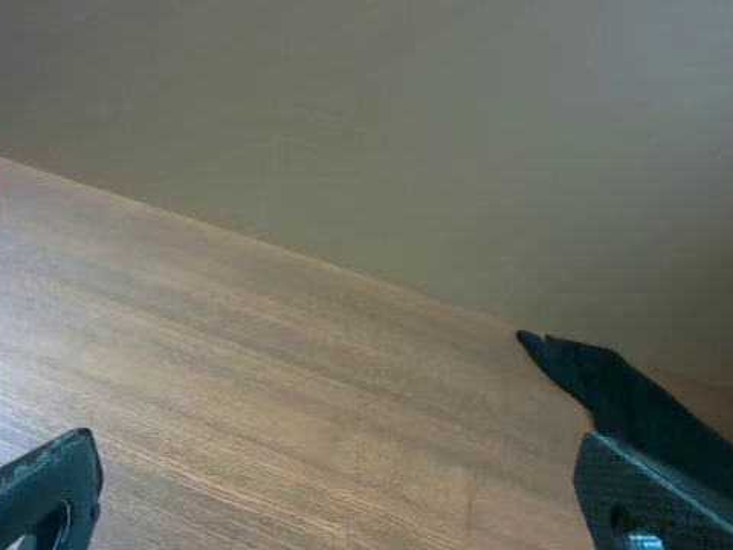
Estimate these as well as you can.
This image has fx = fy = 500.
I want to know how far the point at 122,43 is from the camera. Report lengths in cm. Answer in JSON.

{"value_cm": 57.4}

what is distance of the point at 370,498 to the camera
Report lengths in cm. Answer in JSON.

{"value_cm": 32.4}

What's the z-distance of the point at 290,185 from the camera (cm)? Answer in JSON.

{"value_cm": 61.0}

In this image, is the point at 727,216 over 90 cm away from the camera? Answer in JSON.

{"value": false}

What's the distance between the point at 122,43 and the point at 556,161 (cm)? Answer in JSON.

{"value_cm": 51.9}

farther from camera: the point at 468,280 or the point at 165,272? Answer in JSON.

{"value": "point at 468,280"}

